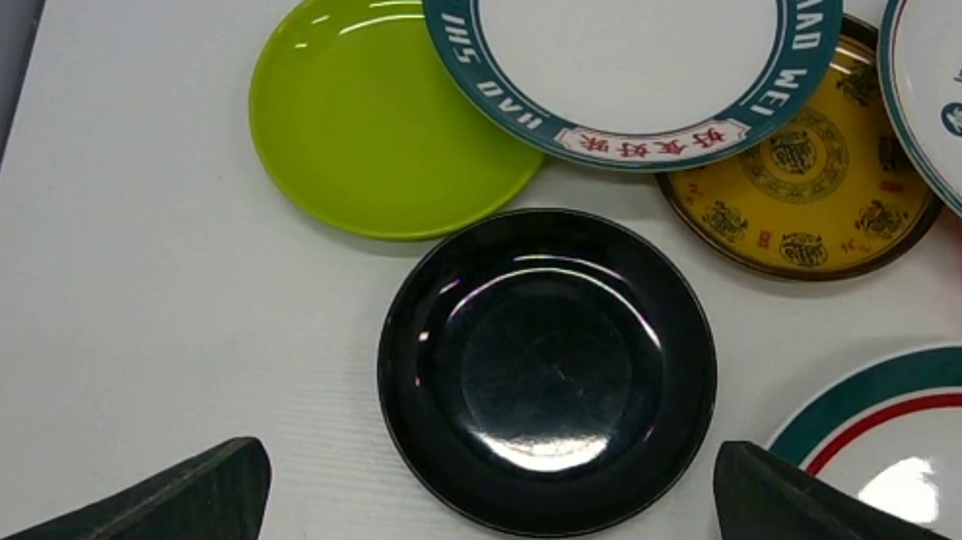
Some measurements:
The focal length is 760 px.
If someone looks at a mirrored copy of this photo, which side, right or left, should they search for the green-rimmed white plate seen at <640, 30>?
left
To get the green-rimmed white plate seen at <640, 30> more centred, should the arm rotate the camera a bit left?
no
